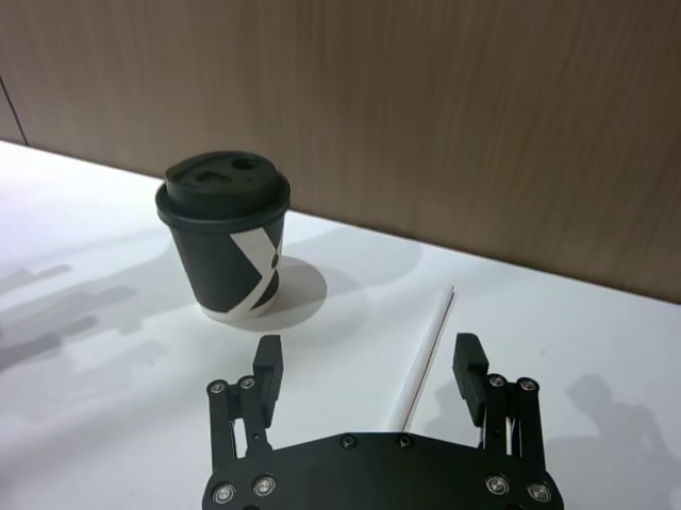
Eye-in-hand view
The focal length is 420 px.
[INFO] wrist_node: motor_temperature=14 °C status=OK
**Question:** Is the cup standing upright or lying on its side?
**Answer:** The cup is standing upright.

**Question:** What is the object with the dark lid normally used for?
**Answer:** Holding a hot drink

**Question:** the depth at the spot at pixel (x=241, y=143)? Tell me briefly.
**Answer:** Close to 17.4 in.

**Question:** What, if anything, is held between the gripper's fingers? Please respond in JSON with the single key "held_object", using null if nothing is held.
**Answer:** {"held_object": null}

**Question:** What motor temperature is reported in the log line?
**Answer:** 14 °C

